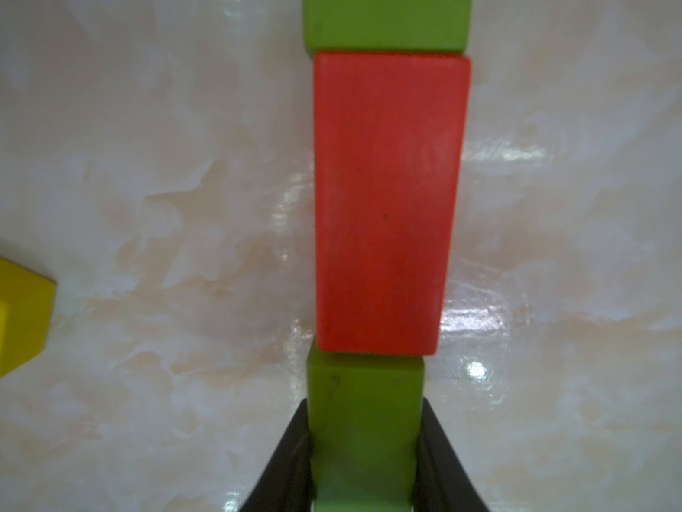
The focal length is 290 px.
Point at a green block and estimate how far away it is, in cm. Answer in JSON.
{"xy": [365, 424], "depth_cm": 7.4}
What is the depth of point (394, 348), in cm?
7.0
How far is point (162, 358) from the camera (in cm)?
10.8
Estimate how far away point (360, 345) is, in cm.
6.9
